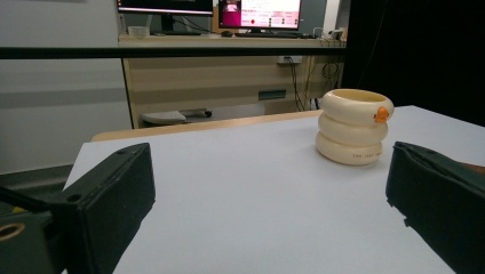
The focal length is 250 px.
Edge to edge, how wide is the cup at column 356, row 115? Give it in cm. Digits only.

9.9

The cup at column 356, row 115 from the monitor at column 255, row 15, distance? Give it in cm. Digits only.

164.8

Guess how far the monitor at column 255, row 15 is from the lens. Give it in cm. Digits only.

176.1

